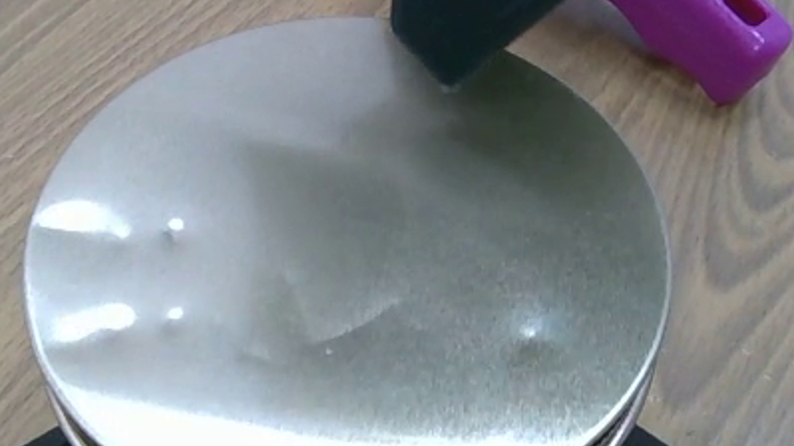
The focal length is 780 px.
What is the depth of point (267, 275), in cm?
9.4
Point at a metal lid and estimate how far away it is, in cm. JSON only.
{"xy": [349, 301], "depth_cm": 9.2}
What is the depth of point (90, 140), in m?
0.106
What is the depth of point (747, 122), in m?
0.214
